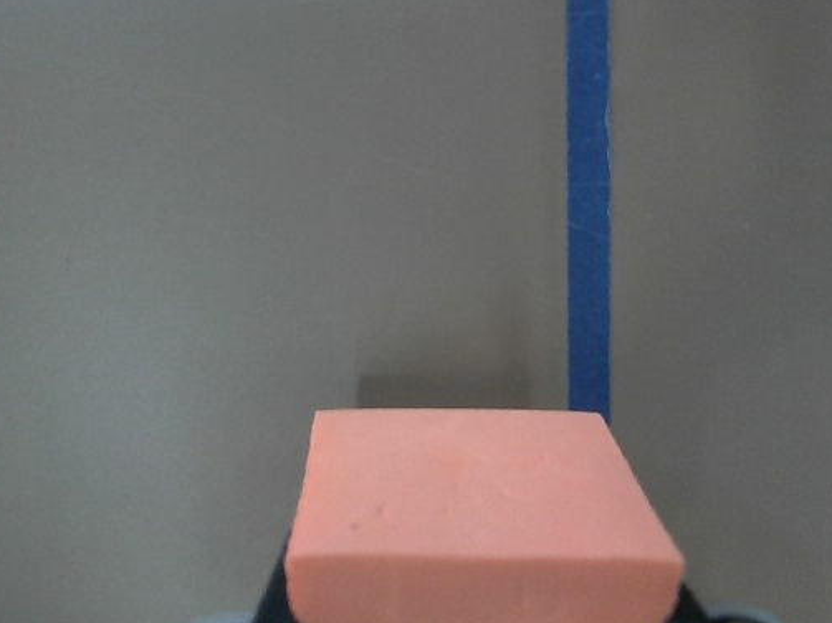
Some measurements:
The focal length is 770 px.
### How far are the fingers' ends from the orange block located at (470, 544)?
3.8 cm.

